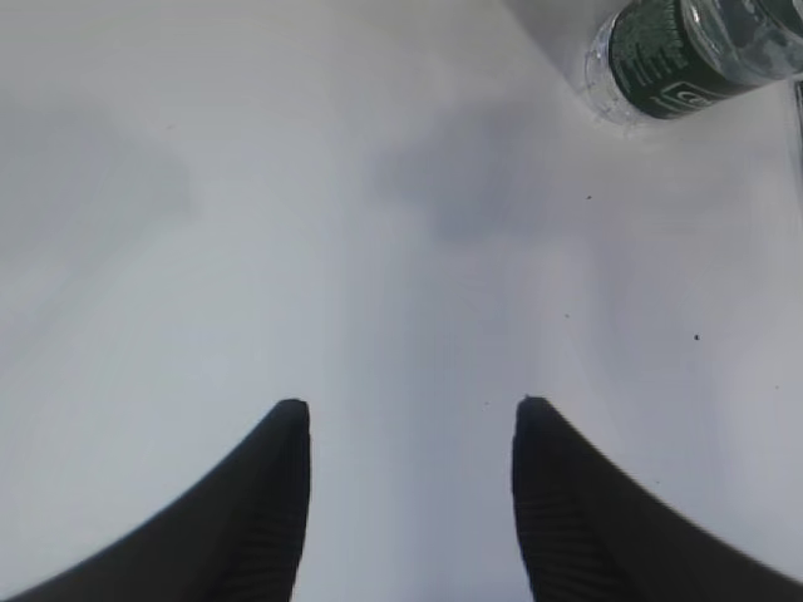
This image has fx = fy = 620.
the bottle L/R of the jaws: right
hand-cam up/down offset from the gripper's centerline to the bottle: up: 7cm
end effector approach distance the bottle: 16cm
